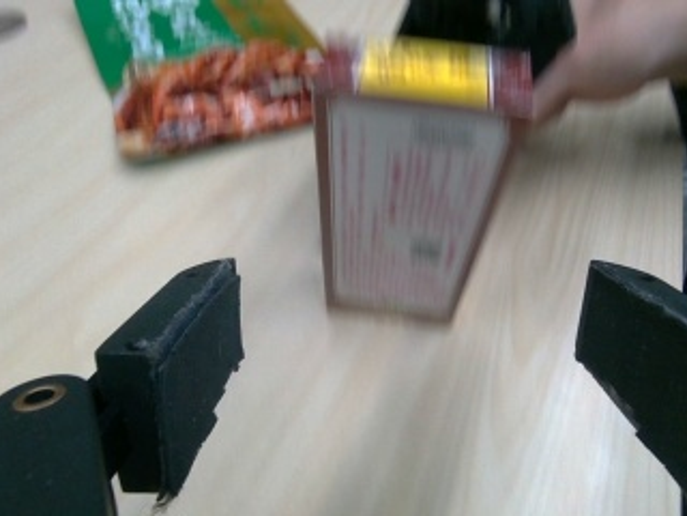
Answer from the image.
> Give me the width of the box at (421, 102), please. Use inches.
2.3 inches
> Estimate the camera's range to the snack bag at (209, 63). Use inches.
12.7 inches
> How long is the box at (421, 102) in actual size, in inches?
4.7 inches
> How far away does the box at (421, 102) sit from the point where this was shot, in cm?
12.9 centimetres
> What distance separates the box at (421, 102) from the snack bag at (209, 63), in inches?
9.8 inches
